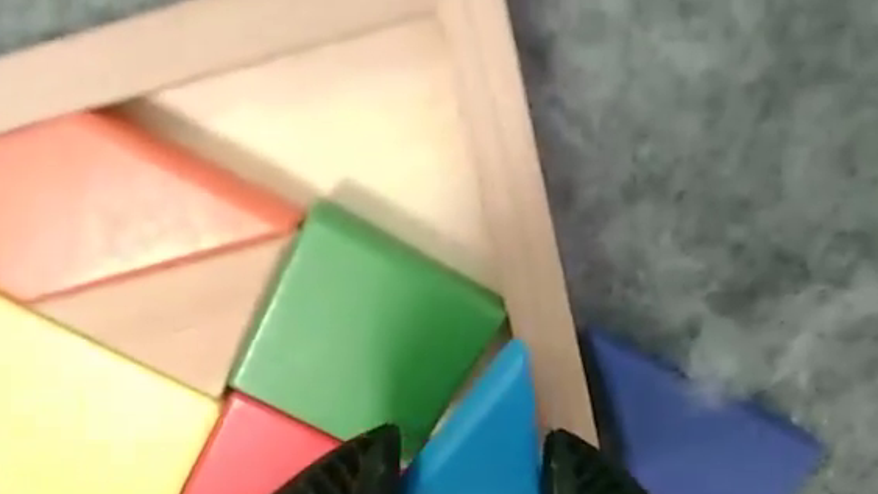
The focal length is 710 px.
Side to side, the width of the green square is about 0.038 m.
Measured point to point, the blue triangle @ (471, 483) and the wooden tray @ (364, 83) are 0.073 m apart.
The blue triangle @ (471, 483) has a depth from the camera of 0.130 m.
